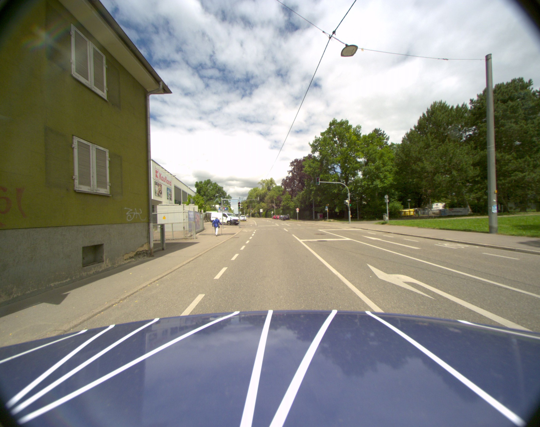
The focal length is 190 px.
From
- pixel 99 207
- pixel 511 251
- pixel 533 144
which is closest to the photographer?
pixel 99 207

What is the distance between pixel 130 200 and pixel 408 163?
103ft

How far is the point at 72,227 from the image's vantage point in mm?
4499

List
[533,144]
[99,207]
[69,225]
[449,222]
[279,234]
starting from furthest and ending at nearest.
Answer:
[533,144], [449,222], [279,234], [99,207], [69,225]

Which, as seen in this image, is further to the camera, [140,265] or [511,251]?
[511,251]

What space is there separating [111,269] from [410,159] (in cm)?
3187

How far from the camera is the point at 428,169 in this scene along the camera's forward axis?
2393 cm

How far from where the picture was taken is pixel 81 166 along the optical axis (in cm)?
474

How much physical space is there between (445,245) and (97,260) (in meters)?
13.9

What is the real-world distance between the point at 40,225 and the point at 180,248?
6176 millimetres

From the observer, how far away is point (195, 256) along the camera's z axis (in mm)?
7886

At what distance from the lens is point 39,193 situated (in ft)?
12.8

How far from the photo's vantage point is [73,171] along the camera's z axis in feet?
15.0

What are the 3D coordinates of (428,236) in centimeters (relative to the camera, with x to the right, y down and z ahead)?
(965, 126, 1160)

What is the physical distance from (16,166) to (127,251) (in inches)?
132

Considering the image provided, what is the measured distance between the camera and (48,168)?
4061 millimetres

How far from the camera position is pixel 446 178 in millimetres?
22766

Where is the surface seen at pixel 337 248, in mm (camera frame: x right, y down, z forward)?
(3103, 1511, 8891)

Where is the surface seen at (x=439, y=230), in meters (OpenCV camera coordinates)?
(12.04, 1.07, 13.60)

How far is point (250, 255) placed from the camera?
314 inches

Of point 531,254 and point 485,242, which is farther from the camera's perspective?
point 485,242

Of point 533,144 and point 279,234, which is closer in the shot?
point 279,234

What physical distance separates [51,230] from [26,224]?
1.40ft
